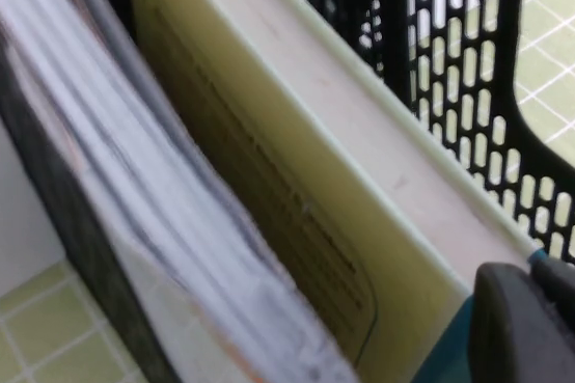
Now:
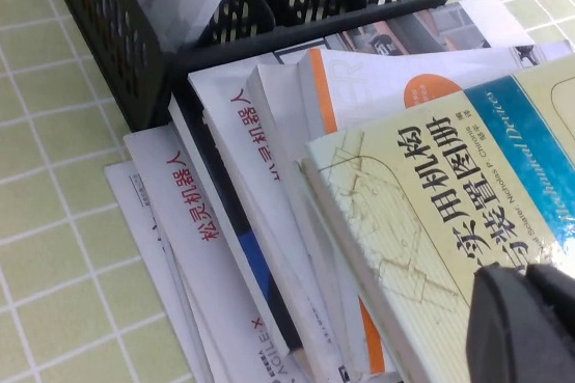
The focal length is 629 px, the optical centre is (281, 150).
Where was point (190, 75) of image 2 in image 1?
out of view
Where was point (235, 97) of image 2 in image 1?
out of view
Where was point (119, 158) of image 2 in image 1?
out of view
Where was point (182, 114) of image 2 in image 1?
out of view
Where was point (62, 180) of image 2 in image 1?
out of view
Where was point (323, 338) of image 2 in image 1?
out of view
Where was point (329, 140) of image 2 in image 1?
out of view
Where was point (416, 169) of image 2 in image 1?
out of view
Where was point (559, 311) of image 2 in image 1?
on the gripper
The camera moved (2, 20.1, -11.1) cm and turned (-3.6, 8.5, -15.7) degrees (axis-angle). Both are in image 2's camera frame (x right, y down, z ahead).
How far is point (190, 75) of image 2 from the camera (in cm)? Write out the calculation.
Same point in image 1: out of view, so can't triangulate
Depth by eye ≈ 39.6 cm
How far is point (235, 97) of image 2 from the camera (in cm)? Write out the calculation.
Same point in image 1: out of view, so can't triangulate
Depth by eye ≈ 39.9 cm
